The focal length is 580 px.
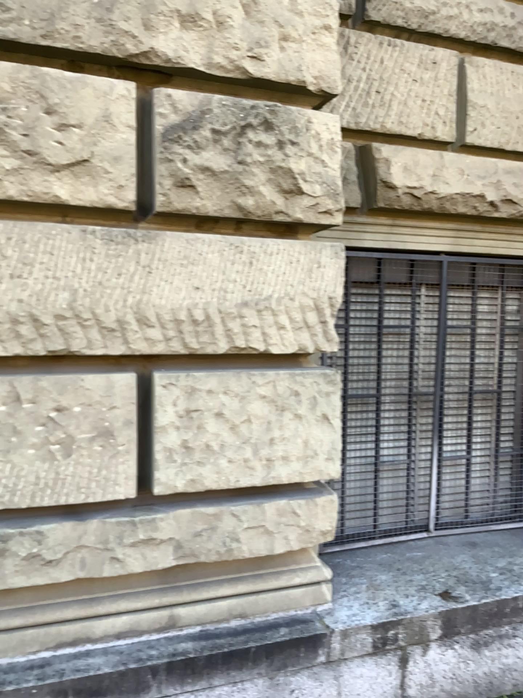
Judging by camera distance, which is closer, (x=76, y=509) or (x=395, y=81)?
(x=76, y=509)

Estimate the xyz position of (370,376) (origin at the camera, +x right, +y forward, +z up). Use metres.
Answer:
(0.59, 3.13, -0.19)

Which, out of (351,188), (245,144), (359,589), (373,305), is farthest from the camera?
(373,305)

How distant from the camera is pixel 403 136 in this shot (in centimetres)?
281

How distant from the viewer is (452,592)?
256cm

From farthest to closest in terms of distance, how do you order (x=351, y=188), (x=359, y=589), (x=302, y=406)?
(x=351, y=188) > (x=359, y=589) > (x=302, y=406)

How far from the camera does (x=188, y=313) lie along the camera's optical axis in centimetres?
210

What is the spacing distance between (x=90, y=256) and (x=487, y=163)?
6.75ft

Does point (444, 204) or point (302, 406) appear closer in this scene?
point (302, 406)

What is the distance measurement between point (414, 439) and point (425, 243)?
1.09m

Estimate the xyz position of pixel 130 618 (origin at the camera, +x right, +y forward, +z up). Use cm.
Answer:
(-48, 214, -102)

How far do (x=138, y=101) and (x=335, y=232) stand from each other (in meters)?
0.96

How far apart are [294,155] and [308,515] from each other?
4.55 feet

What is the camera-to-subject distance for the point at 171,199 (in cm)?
207

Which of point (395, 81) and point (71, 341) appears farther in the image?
point (395, 81)

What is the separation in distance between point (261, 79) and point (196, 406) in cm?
125

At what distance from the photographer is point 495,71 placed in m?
3.01

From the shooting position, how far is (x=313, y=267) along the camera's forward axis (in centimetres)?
226

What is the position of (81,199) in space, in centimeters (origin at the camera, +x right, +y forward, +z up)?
(-61, 199, 49)

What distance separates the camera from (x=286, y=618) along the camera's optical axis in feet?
7.46

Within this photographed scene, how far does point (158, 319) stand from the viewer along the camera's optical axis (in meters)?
2.07

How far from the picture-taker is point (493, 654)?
254 centimetres

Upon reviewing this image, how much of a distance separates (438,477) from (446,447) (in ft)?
0.60
